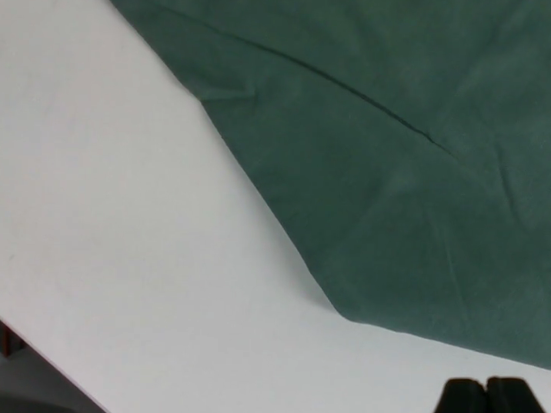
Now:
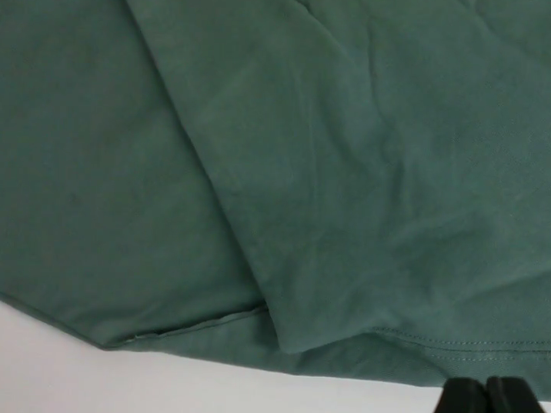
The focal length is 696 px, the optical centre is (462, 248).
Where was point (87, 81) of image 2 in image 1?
out of view
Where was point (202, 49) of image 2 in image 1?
out of view
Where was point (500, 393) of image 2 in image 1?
on the gripper
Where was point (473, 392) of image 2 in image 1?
on the gripper
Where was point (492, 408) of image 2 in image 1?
on the gripper
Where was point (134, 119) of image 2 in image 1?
out of view
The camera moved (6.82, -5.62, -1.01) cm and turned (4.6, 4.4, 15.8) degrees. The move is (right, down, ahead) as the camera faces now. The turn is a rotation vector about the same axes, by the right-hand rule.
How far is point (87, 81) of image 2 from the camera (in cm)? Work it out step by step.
Match in image 1: out of view, so can't triangulate
Depth by eye ≈ 33.4 cm
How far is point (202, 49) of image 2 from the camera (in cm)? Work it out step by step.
Match in image 1: out of view, so can't triangulate
Depth by eye ≈ 32.8 cm
